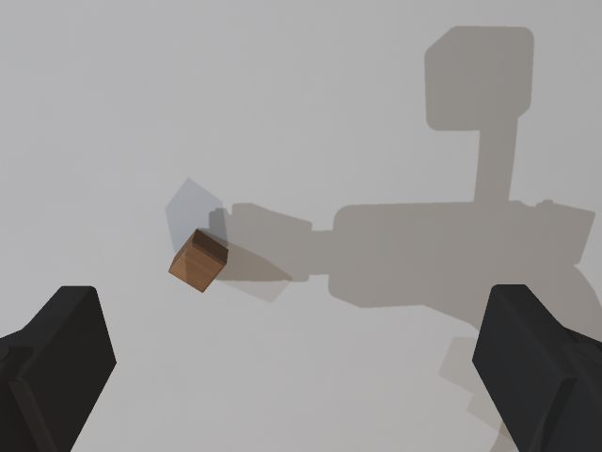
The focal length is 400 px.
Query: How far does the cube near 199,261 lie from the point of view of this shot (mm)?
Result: 166 millimetres.
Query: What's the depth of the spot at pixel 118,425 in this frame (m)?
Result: 0.212 metres.
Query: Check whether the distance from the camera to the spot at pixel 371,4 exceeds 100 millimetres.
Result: Yep.
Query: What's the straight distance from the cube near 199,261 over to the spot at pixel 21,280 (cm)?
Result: 8.4 centimetres.
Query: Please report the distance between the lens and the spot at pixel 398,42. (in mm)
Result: 162 millimetres.
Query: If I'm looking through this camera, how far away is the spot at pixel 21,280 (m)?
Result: 0.178 metres.
